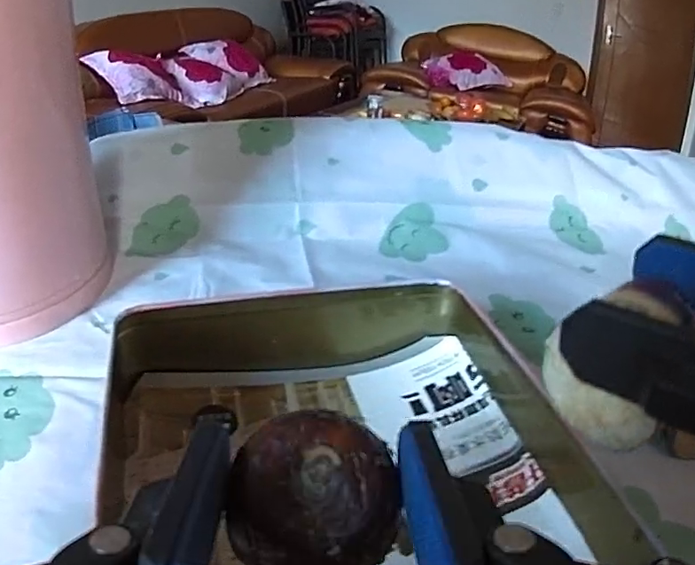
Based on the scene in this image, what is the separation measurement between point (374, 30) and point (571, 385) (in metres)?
4.319

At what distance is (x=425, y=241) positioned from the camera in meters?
0.379

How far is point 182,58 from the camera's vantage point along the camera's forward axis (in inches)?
102.18

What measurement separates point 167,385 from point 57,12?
0.197 metres

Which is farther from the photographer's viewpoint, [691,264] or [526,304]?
[526,304]

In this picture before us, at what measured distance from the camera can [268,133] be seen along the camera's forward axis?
16.07 inches

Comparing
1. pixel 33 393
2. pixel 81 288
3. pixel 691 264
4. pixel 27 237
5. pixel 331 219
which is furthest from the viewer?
pixel 331 219

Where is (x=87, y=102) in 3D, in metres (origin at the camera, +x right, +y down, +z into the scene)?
(-1.115, -0.793, 2.067)

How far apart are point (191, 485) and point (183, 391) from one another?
0.141 metres

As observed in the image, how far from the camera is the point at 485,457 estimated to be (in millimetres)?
202

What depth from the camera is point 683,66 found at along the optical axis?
341.2 cm

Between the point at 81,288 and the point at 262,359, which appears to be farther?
the point at 81,288

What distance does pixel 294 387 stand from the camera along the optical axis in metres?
0.237

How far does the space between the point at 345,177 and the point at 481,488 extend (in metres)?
0.330

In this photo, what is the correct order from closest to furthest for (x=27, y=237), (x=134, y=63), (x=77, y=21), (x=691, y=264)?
(x=691, y=264), (x=27, y=237), (x=134, y=63), (x=77, y=21)

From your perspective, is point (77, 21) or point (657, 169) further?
point (77, 21)

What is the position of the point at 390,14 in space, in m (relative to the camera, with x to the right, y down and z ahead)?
(0.378, -2.197, 4.064)

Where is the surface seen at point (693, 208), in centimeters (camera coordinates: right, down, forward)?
(33.6, -7.3, 44.4)

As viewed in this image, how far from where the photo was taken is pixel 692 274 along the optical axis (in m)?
0.121

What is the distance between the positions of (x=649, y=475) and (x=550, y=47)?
13.031 ft

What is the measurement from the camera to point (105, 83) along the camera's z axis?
213.4 centimetres

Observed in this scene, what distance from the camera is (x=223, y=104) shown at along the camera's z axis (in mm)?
2495
